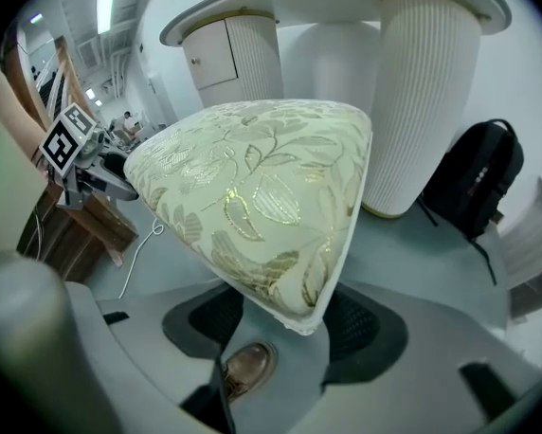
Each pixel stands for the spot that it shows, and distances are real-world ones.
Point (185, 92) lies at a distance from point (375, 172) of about 227 cm.
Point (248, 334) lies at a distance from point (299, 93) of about 116 cm.
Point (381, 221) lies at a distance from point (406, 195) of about 13 cm.
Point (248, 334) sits 33 cm from the camera.
